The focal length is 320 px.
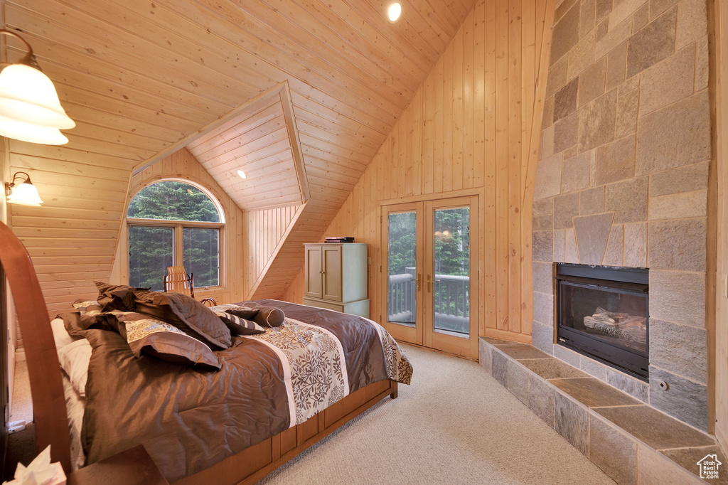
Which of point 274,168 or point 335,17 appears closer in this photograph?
point 335,17

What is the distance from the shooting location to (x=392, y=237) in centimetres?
431

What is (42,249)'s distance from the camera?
3.08 metres

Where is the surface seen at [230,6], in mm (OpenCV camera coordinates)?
(-981, -1735, 2328)

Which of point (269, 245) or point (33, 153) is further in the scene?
point (269, 245)

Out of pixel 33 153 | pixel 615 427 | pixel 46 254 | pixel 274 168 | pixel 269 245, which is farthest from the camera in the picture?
pixel 269 245

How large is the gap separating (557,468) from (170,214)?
538cm

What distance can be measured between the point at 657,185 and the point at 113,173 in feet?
13.7

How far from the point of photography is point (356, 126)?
3.97 m

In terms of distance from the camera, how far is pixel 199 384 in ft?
4.80

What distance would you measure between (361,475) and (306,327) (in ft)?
3.11

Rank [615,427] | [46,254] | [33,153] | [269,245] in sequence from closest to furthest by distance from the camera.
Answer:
[615,427]
[33,153]
[46,254]
[269,245]

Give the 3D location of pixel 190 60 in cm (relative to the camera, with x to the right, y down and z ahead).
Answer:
(-135, -142, 246)

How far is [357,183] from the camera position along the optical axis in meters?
4.73

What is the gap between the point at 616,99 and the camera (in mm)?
2199

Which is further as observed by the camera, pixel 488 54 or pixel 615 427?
pixel 488 54

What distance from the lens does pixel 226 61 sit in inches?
102

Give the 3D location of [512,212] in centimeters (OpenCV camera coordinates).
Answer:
(153, -31, 326)

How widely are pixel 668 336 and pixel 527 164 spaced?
187 cm

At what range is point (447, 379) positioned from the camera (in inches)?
121

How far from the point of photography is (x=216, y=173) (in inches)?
198

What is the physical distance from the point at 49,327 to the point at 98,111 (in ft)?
7.58

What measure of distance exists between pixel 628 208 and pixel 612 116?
0.67 metres
